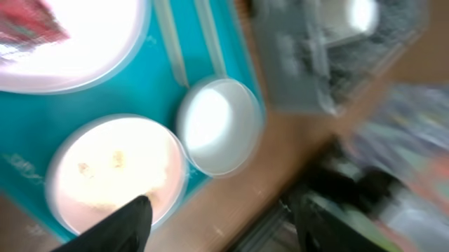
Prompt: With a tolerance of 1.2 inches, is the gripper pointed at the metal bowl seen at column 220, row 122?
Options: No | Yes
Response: No

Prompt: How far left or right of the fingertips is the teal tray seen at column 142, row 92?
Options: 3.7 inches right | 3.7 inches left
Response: 3.7 inches left

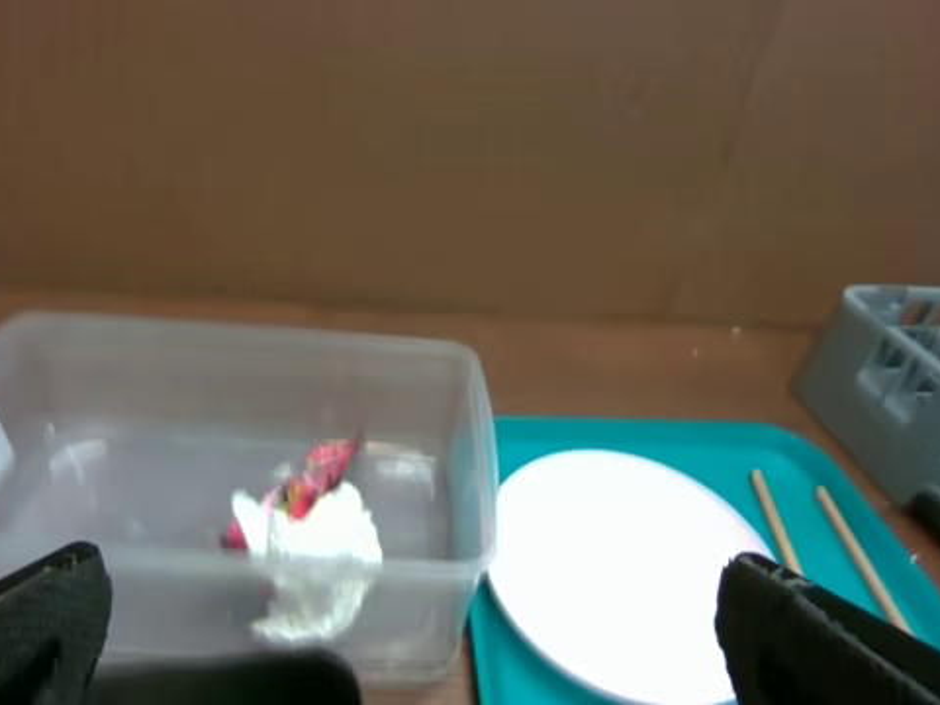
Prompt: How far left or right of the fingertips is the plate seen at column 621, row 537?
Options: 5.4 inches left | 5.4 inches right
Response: 5.4 inches right

